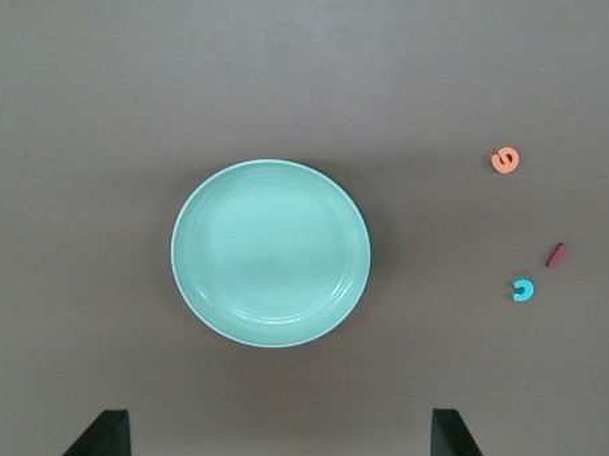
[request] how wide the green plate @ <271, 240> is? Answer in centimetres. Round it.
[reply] Best guess: 20 cm.
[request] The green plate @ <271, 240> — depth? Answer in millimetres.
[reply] Approximately 529 mm.
